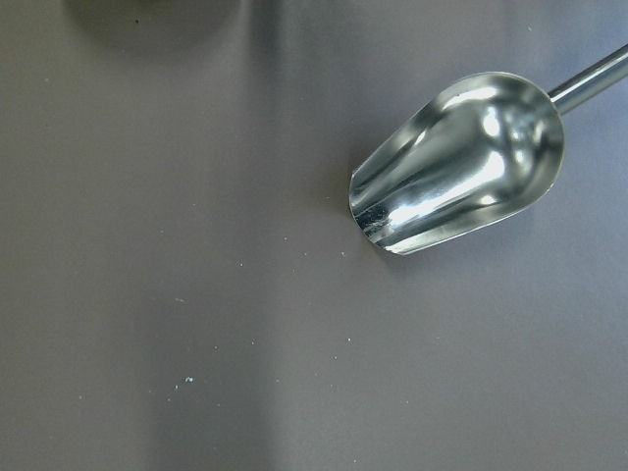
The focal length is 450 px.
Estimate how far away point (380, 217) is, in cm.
32.5
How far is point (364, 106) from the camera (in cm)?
34.2
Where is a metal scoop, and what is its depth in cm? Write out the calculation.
Pixel: (457, 162)
Edges: (457, 82), (536, 200)
Span in pixels = sqrt((536 - 457)^2 + (200 - 82)^2) = 142 px
True span: about 9.6 cm
Distance = focal length * true span / span in pixels = 450 * 9.6 / 142 = 30.4 cm
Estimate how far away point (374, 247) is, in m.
0.34
